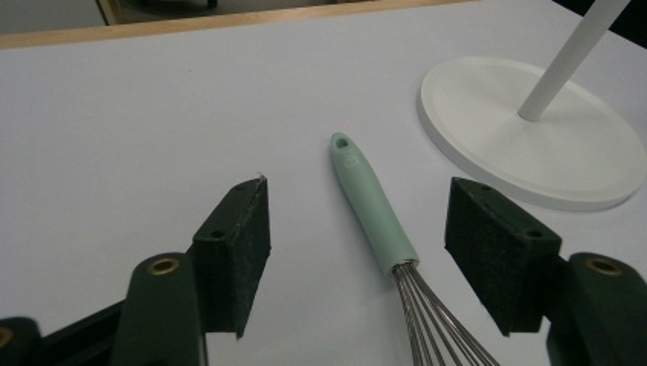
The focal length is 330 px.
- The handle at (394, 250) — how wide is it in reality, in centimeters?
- Around 2.1 cm across.
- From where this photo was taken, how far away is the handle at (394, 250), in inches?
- Depth: 7.3 in.
